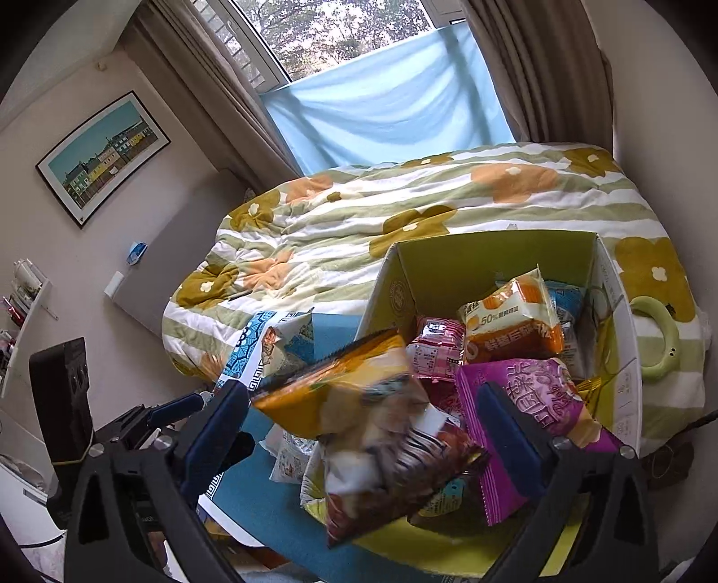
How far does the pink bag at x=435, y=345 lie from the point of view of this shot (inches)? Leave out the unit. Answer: 10.3
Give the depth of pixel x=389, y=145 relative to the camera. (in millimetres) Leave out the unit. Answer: 1249
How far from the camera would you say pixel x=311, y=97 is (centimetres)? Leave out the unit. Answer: 111.5
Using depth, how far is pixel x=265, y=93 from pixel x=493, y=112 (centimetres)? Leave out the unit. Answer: 118.6
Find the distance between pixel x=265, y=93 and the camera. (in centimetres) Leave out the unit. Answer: 111.1
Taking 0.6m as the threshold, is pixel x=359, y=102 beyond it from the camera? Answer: yes
